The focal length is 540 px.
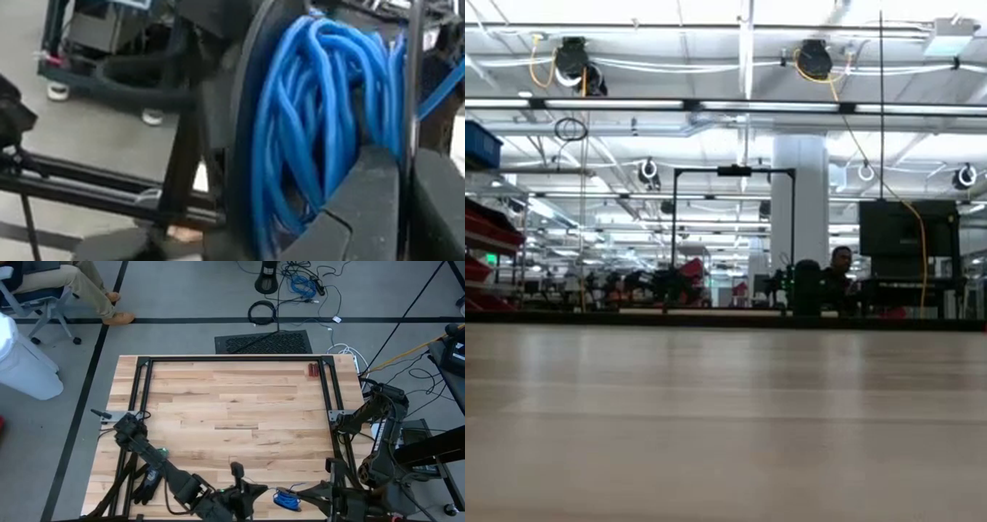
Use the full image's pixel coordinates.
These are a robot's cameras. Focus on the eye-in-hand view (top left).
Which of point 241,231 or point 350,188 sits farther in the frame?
point 241,231

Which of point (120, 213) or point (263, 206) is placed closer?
point (263, 206)

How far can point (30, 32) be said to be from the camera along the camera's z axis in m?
3.45

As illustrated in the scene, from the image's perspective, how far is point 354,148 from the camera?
115mm

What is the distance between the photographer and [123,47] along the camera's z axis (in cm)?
289.9

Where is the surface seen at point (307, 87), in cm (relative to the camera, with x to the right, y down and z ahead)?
(1.7, -0.9, 11.8)

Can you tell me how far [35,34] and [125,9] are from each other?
38.40 inches

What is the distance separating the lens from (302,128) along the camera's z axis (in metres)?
0.12

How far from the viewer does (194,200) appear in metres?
0.84

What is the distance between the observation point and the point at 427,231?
7.6cm

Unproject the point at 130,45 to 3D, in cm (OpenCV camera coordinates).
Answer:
(-51.6, -45.0, 296.5)

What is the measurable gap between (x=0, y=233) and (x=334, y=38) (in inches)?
77.27

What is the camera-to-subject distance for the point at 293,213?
12.1cm

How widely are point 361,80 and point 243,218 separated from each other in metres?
0.04

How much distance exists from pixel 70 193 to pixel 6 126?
0.12 m

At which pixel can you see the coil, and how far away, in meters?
[314,108], 0.118 meters

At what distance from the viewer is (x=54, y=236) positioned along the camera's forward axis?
6.338 feet

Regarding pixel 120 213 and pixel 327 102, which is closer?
pixel 327 102
